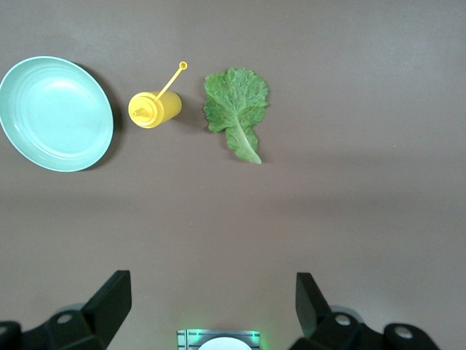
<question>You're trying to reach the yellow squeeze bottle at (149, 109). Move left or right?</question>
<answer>left</answer>
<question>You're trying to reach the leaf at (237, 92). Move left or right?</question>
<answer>right</answer>
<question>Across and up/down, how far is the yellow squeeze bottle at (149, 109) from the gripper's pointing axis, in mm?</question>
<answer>98 mm to the left; 123 mm up</answer>
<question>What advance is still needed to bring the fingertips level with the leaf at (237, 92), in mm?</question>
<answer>about 345 mm</answer>
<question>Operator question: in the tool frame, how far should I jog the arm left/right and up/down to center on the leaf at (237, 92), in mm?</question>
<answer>18 mm to the right; 165 mm up</answer>
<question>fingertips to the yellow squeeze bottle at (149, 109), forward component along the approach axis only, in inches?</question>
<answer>about 8.6 in</answer>
